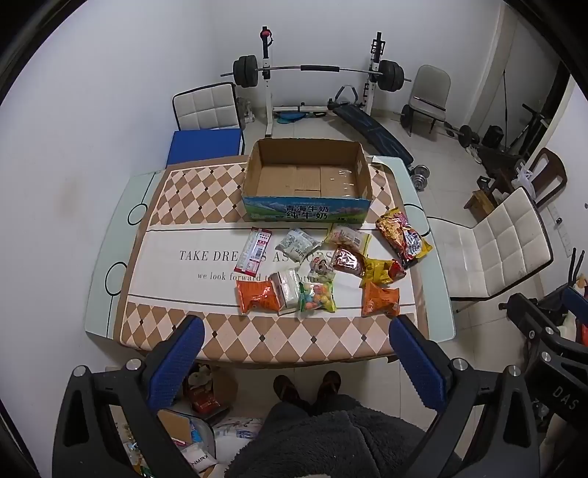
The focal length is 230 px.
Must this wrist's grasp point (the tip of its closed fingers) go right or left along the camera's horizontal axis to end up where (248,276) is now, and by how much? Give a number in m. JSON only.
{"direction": "left", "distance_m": 0.104}

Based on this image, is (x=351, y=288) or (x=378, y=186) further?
(x=378, y=186)

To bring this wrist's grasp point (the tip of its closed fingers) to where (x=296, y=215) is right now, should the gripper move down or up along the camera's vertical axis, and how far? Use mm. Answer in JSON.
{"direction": "up", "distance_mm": 112}

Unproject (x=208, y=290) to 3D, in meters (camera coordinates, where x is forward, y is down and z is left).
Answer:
(0.467, 0.092, 0.195)

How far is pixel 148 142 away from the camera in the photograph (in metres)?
0.750

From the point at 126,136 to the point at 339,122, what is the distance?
6.052 ft

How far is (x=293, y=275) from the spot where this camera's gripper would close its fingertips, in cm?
32.7

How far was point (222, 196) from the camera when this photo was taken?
1.939ft

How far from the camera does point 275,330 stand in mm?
427

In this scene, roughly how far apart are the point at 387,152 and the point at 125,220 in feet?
5.616

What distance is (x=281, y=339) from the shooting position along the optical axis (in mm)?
417

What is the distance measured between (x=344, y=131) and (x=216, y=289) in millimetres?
1887

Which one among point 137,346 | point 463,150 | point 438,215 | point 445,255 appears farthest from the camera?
point 463,150

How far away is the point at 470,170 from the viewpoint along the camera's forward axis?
1.611 m

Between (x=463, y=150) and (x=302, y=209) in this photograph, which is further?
(x=463, y=150)

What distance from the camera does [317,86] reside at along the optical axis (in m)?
1.655

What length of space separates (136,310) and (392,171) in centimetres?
84.6

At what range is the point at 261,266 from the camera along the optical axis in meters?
0.493

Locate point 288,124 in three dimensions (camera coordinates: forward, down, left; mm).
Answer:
(1875, -1157, 74)

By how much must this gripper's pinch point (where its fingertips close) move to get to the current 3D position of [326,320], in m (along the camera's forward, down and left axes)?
(0.303, 0.110, -0.060)

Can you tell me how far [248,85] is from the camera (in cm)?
134.6

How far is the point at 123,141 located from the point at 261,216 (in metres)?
0.652

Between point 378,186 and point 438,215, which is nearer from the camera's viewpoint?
point 378,186

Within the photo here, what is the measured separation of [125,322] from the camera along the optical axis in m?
0.419

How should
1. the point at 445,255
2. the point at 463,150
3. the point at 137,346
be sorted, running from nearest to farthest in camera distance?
the point at 137,346, the point at 445,255, the point at 463,150

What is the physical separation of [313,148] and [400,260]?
0.374 metres

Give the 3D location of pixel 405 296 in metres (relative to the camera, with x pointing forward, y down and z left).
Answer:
(0.459, 0.108, -0.247)
